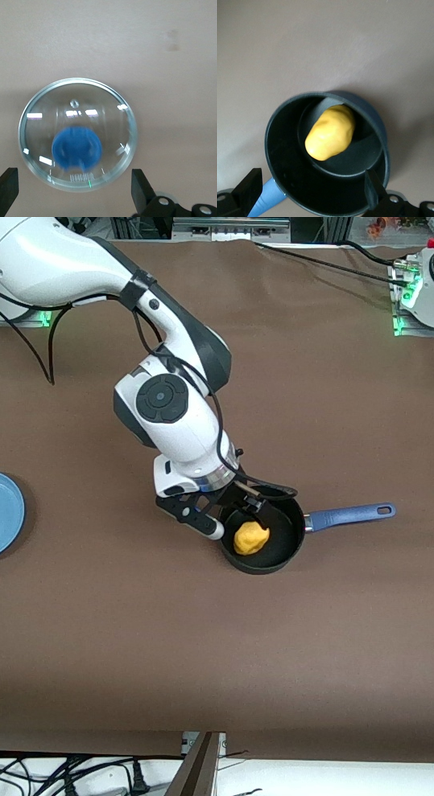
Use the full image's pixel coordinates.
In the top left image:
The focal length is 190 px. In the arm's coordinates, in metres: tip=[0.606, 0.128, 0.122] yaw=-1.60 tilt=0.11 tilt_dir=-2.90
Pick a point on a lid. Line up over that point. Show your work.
Lid: at (77, 109)
Where the gripper would land: (78, 133)
Gap right in the image ~ -0.002 m
Gap up in the image ~ 0.025 m
Image right, in the arm's axes = (cos(yaw), sin(yaw)) = (cos(-1.60), sin(-1.60)) = (-0.029, -1.000)
Image up, in the arm's axes = (-sin(yaw), cos(yaw)) = (1.000, -0.029)
Move = gap right * image right + gap up * image up = -0.002 * (-0.029, -1.000) + 0.025 * (1.000, -0.029) = (0.025, 0.001) m
New position = tip + move = (0.606, 0.128) + (0.025, 0.001) = (0.631, 0.129) m
Length of the move = sqrt(0.025**2 + 0.001**2) = 0.025 m
Lined up before moving (within 0.02 m)? 0.025 >= 0.02, so no
